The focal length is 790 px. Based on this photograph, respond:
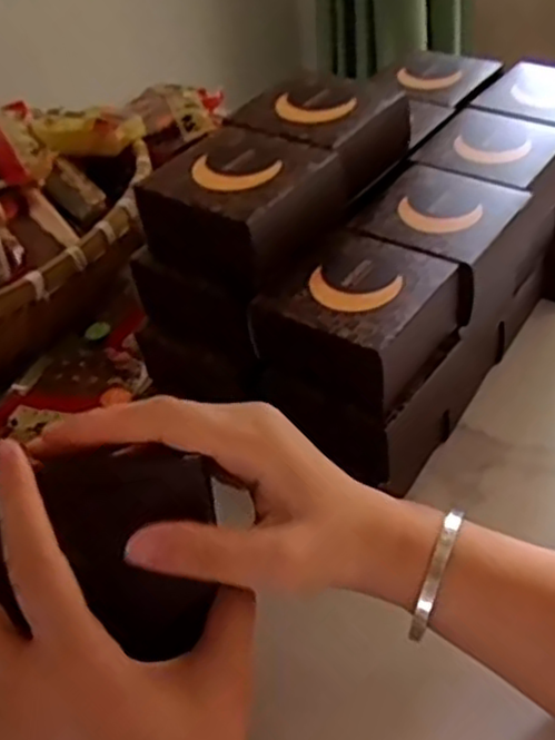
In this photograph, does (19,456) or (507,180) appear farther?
(507,180)

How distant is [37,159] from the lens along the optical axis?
57.4 centimetres

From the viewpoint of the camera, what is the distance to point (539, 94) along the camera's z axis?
563mm

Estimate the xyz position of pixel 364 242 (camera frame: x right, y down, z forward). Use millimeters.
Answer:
(51, -75, 459)

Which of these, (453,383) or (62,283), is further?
(62,283)

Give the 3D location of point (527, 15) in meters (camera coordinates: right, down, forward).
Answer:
(0.319, -0.452, 0.985)

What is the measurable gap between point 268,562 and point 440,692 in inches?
5.72

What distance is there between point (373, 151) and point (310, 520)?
260mm

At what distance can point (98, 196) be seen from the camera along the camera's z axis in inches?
23.96

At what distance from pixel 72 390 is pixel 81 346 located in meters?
0.069

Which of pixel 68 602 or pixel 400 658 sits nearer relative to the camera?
pixel 68 602

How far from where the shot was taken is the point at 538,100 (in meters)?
0.558

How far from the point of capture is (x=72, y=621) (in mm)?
284

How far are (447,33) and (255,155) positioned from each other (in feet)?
3.689

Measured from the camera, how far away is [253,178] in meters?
0.434

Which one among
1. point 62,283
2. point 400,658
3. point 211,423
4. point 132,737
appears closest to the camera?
point 132,737

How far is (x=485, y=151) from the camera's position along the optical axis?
0.515 m

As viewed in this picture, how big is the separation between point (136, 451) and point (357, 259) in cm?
19.2

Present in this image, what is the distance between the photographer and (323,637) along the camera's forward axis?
39.8 centimetres

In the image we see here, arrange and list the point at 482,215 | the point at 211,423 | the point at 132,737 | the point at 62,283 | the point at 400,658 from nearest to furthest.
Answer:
the point at 132,737
the point at 211,423
the point at 400,658
the point at 482,215
the point at 62,283

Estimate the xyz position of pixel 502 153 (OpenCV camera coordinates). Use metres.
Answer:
(0.148, -0.143, 0.512)

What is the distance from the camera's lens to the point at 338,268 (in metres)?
0.443
